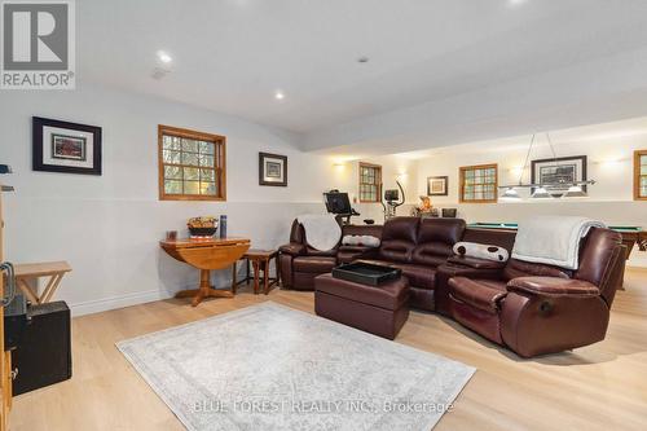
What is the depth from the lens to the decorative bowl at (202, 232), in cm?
376.4
